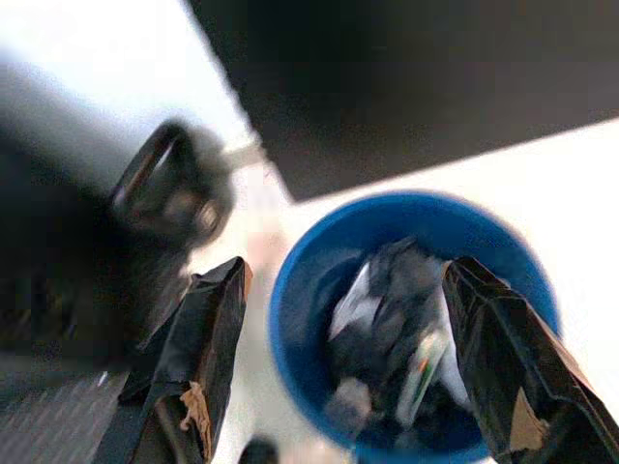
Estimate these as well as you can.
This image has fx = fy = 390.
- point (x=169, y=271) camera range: 32 inches
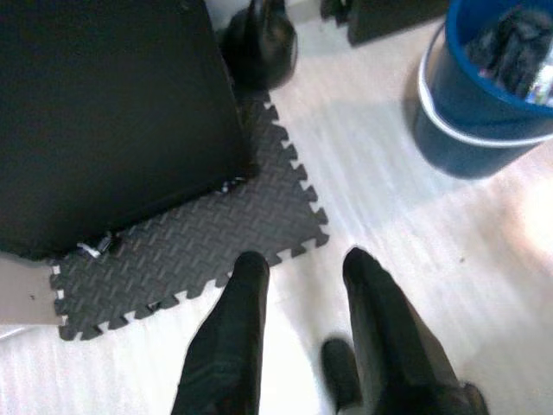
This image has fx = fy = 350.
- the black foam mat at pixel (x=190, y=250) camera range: 29 inches
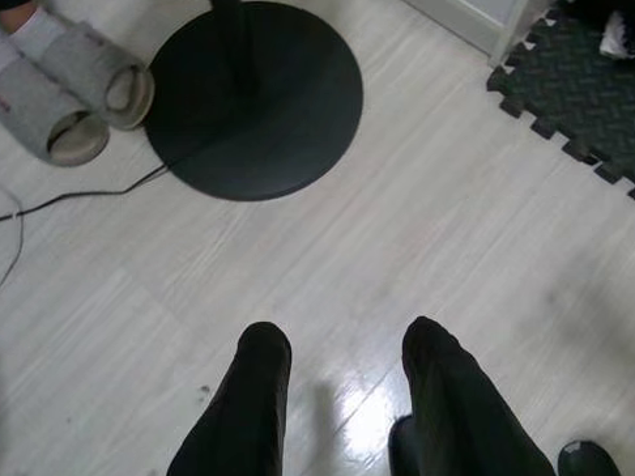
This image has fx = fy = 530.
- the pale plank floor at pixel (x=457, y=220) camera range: 28 inches
